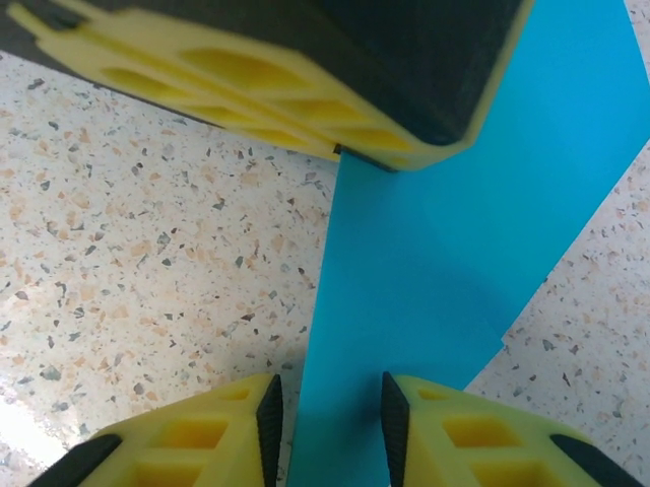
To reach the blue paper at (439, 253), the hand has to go right.
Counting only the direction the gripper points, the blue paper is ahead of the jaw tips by 34 mm.
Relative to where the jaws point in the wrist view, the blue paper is 20 mm up.
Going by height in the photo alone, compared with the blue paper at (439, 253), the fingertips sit lower.
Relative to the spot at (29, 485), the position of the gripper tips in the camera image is higher.
